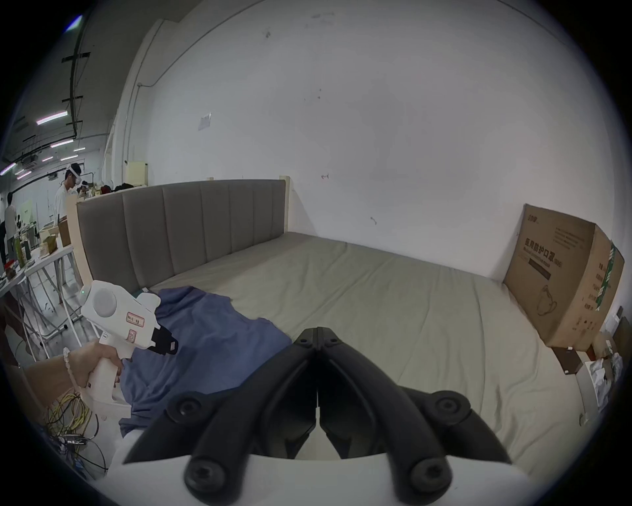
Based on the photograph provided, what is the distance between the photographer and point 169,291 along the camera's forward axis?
1.503ft

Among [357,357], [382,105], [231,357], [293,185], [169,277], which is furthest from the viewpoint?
[293,185]

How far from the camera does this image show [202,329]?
0.389 meters

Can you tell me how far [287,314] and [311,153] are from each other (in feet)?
3.253

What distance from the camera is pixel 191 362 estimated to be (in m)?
0.294

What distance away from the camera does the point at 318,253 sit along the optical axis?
924 millimetres

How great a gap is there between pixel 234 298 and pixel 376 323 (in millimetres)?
421

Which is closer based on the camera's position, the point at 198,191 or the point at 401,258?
the point at 198,191

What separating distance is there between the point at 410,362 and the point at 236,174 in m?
1.635

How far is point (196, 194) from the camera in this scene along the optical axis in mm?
616

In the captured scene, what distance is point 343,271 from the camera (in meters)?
0.756

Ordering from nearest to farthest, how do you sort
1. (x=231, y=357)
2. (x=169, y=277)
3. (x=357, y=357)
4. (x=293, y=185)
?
(x=357, y=357), (x=231, y=357), (x=169, y=277), (x=293, y=185)

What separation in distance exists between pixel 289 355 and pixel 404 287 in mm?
690

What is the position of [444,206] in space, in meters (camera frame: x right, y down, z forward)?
(0.697, -0.252, 0.838)

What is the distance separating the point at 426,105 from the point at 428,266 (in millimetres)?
894

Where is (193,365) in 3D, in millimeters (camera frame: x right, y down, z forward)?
(-255, 234, 290)

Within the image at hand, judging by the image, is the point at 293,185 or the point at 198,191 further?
the point at 293,185

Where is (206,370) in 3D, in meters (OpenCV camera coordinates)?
(-0.221, 0.237, 0.287)

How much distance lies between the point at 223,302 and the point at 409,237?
3.165 ft

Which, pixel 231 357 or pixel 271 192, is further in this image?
pixel 271 192

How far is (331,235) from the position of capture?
118.5 cm

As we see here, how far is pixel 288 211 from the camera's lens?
1.269 meters

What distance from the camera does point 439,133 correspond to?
0.720m
